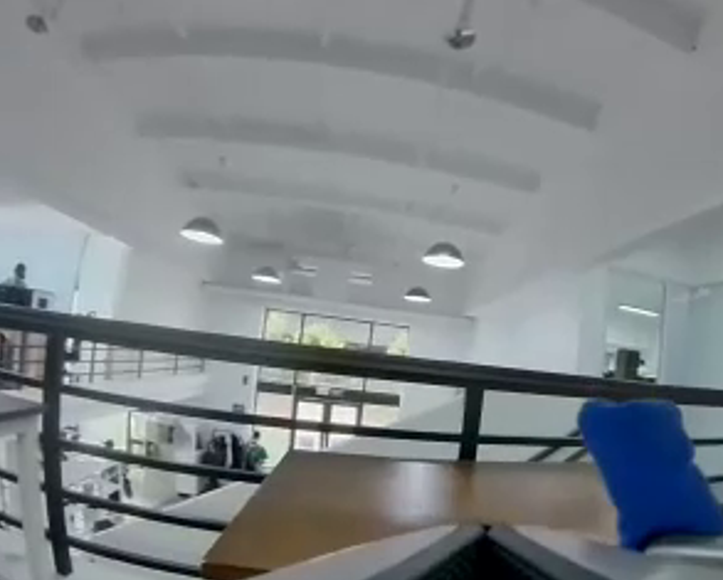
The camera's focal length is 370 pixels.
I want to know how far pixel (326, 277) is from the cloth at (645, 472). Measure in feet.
21.6 ft
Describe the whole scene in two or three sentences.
The view is from an upper level with a dark metal railing, looking out over a bright, white-walled space with a high ceiling and hanging dome lamps. A wooden surface and a bright blue object are in the foreground. Below, clothes hang on a rack, and tall windows at the far end show greenery outside.
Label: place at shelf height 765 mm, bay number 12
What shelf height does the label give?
765 mm
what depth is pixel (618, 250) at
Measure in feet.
8.9 ft
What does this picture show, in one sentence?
It shows a bright, open indoor space seen past a dark railing, with a wooden surface and a blue item close to the camera.
